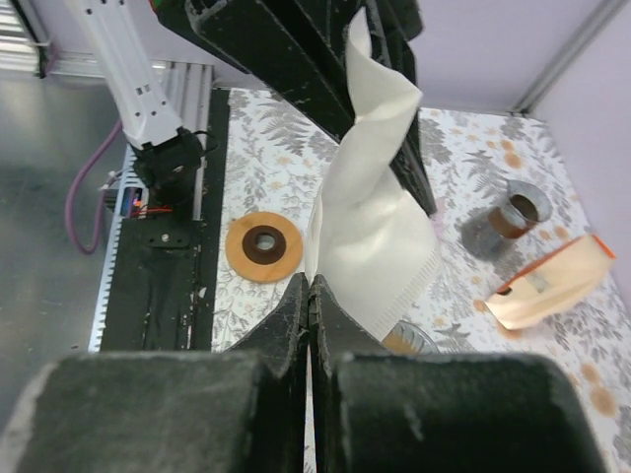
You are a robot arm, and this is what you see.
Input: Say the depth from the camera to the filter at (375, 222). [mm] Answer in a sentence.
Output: Measured from the camera, the filter at (375, 222) is 152 mm away.
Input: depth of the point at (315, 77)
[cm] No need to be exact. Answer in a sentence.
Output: The distance from the camera to the point at (315, 77) is 13 cm.
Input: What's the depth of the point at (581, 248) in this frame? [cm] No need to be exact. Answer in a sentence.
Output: The z-distance from the camera to the point at (581, 248) is 55 cm.
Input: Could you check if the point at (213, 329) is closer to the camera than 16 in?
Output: no
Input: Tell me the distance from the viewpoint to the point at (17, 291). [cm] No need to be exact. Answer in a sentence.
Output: The depth of the point at (17, 291) is 52 cm.
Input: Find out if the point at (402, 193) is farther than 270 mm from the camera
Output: no
